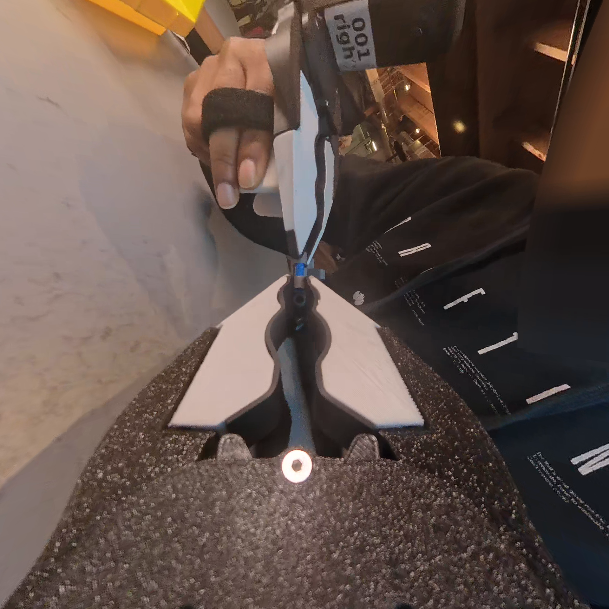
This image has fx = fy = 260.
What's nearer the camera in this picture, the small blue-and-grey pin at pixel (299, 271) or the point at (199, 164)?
small blue-and-grey pin at pixel (299, 271)
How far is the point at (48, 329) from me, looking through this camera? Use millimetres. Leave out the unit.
101
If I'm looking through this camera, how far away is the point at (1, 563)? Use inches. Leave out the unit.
2.7
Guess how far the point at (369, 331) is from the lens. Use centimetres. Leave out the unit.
9.5
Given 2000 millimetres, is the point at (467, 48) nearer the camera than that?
nope
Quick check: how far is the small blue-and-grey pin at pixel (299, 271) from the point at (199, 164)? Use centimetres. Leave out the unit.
22.0
